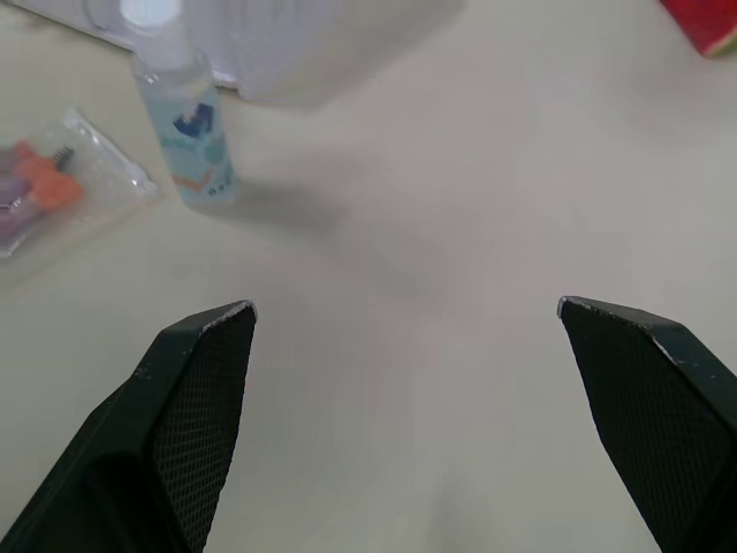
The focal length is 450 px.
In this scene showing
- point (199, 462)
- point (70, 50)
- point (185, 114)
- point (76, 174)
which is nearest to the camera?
point (199, 462)

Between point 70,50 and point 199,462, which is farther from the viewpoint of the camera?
point 70,50

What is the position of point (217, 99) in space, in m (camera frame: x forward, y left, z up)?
(0.205, 0.069, 0.078)

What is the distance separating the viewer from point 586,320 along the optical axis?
0.09 metres

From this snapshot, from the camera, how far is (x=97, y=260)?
0.22 metres

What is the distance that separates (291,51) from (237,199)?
141 mm

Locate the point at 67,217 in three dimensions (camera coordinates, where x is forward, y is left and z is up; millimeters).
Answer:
(231, 155, 28)

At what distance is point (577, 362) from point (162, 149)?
0.646 feet

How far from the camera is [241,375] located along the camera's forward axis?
0.09 meters

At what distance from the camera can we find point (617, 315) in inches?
3.15

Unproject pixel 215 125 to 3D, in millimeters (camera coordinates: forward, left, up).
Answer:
(209, 70, 68)

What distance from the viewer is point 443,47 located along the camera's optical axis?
349mm

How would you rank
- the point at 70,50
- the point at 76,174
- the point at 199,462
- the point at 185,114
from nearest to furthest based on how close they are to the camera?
the point at 199,462
the point at 185,114
the point at 76,174
the point at 70,50

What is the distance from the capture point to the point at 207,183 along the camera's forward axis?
0.752ft

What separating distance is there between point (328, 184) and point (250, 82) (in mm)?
94

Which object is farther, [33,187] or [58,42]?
[58,42]

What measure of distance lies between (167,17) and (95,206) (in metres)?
0.11

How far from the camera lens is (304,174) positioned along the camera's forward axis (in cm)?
26.3

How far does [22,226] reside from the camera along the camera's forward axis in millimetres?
224

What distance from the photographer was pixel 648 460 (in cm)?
7.1

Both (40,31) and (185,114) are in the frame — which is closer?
(185,114)

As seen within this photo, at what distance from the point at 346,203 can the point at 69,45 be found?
23.4 cm

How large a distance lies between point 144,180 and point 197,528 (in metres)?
0.23
